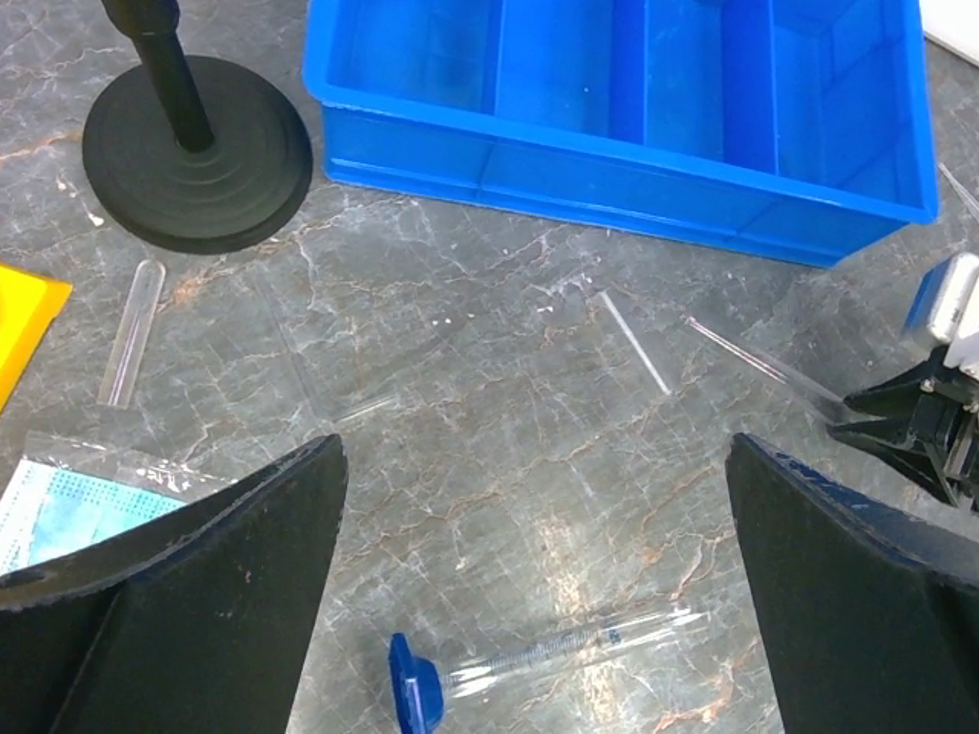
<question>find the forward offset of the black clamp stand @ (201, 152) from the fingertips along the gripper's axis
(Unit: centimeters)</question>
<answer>22.1 cm along the approach axis.</answer>
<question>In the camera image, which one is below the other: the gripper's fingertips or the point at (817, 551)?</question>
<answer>In the camera image, the point at (817, 551) is below the gripper's fingertips.</answer>
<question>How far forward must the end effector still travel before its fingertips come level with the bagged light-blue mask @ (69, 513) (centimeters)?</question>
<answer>Around 6.2 cm to go.</answer>
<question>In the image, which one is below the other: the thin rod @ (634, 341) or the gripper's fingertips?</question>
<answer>In the image, the gripper's fingertips are below the thin rod @ (634, 341).</answer>
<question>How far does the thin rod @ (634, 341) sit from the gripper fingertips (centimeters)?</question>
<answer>Close to 25.9 cm.</answer>
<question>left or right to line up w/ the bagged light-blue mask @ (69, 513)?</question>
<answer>I'm going with left.</answer>
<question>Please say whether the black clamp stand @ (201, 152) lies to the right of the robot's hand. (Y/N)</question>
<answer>N.</answer>
